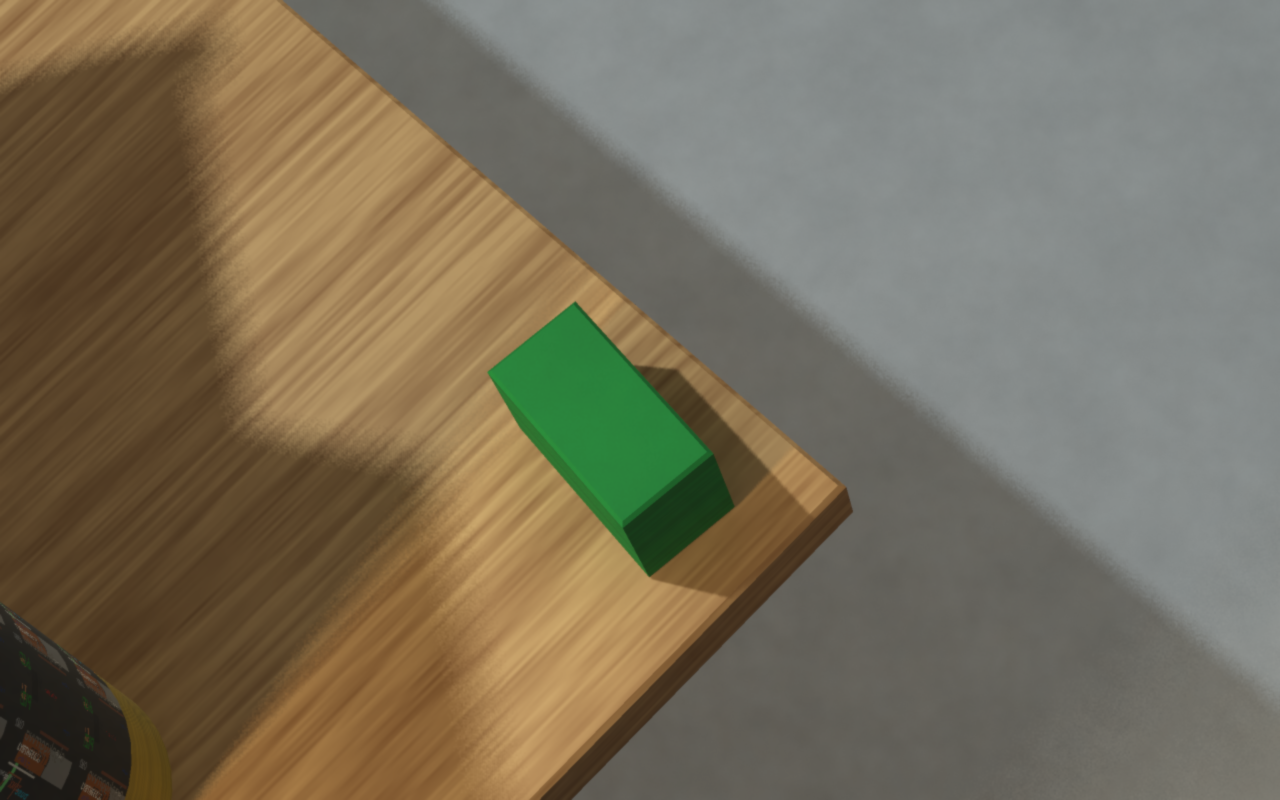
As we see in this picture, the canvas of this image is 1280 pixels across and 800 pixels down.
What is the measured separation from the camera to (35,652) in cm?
76.4

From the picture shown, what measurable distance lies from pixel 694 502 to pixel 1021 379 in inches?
38.34

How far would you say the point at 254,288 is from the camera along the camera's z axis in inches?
36.79

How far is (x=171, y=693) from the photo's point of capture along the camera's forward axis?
87.7 centimetres

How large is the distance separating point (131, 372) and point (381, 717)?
172 millimetres

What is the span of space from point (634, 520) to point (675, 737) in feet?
3.037

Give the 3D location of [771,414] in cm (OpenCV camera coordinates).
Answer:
(9.6, 1.1, 180.0)

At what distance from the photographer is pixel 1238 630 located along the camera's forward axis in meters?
1.681

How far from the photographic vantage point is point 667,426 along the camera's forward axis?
0.824 meters

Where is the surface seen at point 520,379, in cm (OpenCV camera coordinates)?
(-4.1, -0.7, 83.9)

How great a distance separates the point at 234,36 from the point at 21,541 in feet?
0.717

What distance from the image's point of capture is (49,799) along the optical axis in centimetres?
77.3

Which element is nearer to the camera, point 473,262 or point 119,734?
point 119,734

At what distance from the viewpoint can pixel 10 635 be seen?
29.37 inches

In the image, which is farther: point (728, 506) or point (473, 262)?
point (473, 262)

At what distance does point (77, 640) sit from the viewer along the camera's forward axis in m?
0.892

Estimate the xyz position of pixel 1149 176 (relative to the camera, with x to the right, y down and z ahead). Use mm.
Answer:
(375, -165, 1820)

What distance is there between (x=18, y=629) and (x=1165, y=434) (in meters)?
1.134

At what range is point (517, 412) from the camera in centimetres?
85.3

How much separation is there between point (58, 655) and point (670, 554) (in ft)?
0.689
